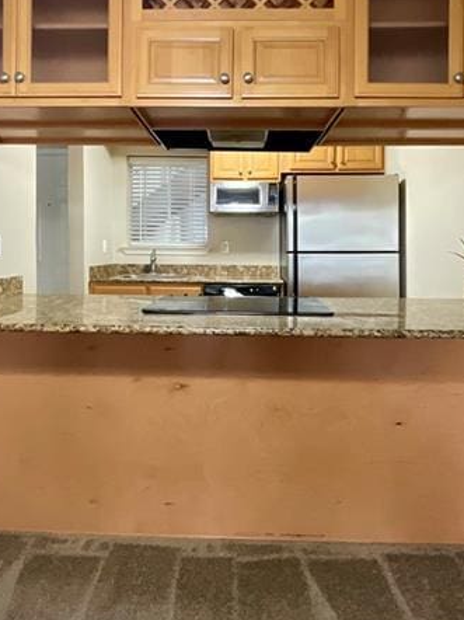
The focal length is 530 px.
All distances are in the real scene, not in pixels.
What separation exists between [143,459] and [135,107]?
1.32 meters

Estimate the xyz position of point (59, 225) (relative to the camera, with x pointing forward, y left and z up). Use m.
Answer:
(4.32, 1.43, 0.71)

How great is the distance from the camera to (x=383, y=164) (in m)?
4.14

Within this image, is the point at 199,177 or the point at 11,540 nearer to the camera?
the point at 11,540

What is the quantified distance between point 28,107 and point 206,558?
5.62 feet

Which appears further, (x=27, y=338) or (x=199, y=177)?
(x=199, y=177)

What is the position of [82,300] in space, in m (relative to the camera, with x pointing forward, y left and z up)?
(2.30, 0.65, 0.05)

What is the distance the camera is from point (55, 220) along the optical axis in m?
4.34

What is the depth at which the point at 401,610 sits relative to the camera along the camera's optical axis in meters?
1.74

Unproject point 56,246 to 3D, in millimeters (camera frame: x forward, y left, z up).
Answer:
(4339, 1454, 542)

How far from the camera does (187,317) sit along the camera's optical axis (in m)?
1.85

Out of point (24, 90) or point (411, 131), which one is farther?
point (411, 131)

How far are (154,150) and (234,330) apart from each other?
3.65m

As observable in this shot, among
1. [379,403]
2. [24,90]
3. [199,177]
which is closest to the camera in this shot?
[24,90]

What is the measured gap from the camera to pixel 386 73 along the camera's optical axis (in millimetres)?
1735

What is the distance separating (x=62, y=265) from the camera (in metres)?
4.33

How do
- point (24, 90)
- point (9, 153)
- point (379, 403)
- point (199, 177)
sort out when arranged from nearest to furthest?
point (24, 90), point (379, 403), point (9, 153), point (199, 177)

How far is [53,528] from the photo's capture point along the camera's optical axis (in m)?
2.15

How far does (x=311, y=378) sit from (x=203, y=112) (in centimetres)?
108

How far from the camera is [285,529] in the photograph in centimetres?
212

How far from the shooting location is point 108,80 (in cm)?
172

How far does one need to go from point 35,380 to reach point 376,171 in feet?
10.3

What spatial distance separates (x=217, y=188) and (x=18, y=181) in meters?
2.16
